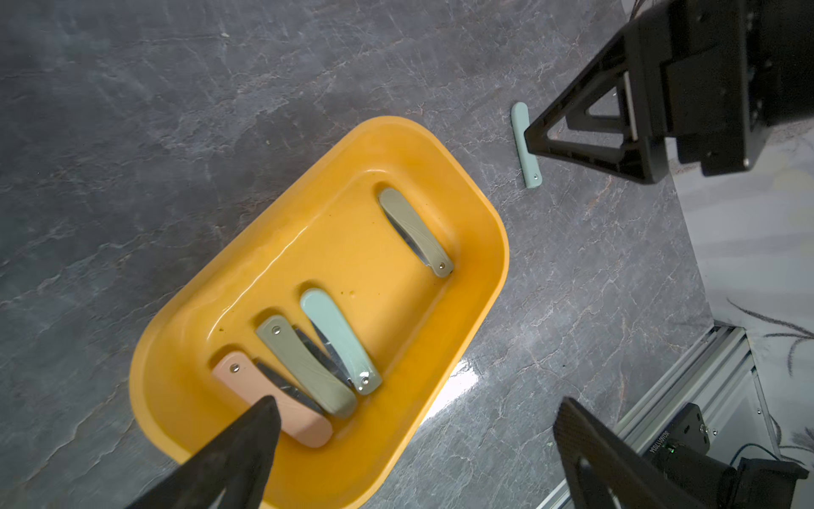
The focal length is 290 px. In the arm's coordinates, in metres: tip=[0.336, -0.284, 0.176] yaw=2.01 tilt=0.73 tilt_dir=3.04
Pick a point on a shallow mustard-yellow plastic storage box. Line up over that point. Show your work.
Shallow mustard-yellow plastic storage box: at (323, 239)
Going straight down, the gripper lands at: (333, 342)
Offset right in the image ≈ -0.010 m
Offset up in the image ≈ 0.081 m
Image right, in the arm's axes = (cos(yaw), sin(yaw)) = (cos(2.01), sin(2.01)) = (-0.425, 0.905)
Image up, in the arm's axes = (-sin(yaw), cos(yaw)) = (-0.905, -0.425)
Move = offset right × image right + offset up × image up = -0.010 × (-0.425, 0.905) + 0.081 × (-0.905, -0.425) = (-0.069, -0.043) m
New position = tip + move = (0.336, -0.284) + (-0.069, -0.043) = (0.267, -0.327) m
Distance to move = √((-0.069)² + (-0.043)²) = 0.081 m
Already lined up (within 0.02 m)? 0.081 ≥ 0.02, so no
